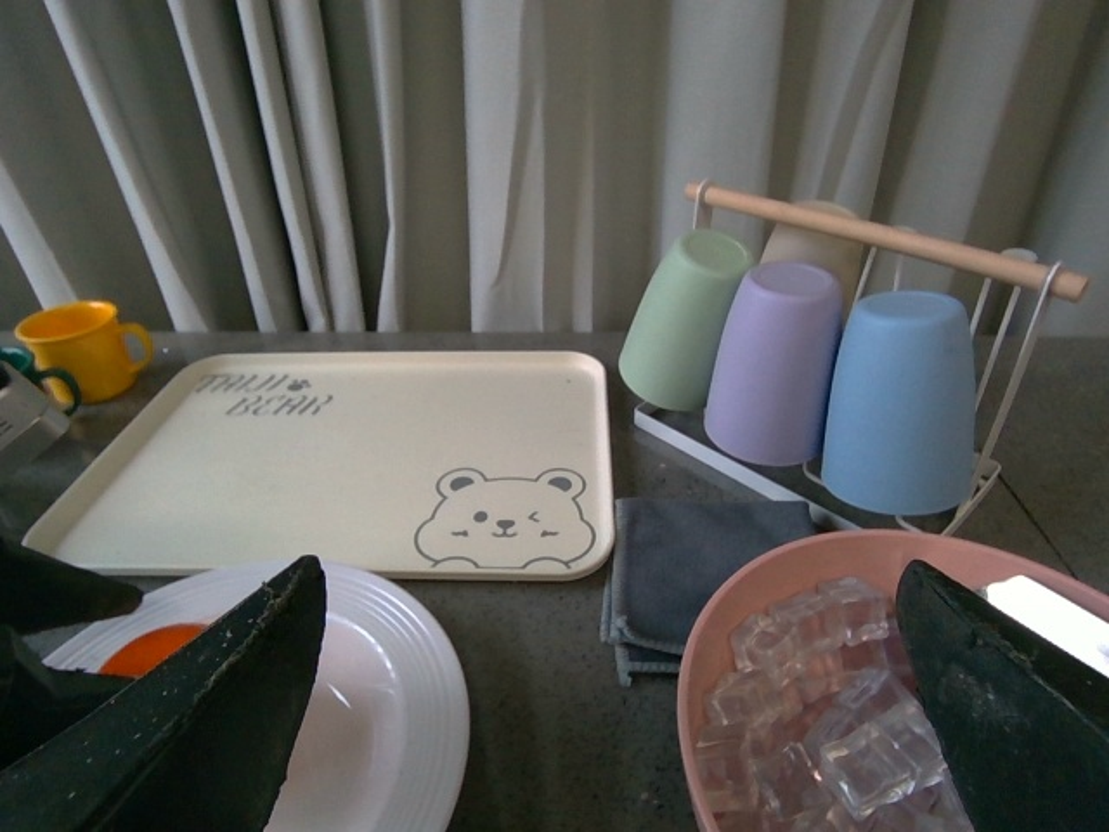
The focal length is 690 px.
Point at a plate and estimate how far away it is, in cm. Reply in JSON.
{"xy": [408, 695], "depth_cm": 32.2}
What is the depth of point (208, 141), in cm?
61.6
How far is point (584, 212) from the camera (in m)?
0.614
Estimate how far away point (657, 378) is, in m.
0.463
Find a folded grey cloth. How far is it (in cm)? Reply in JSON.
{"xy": [693, 555], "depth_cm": 40.5}
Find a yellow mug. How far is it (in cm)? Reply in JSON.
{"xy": [78, 347], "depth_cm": 56.5}
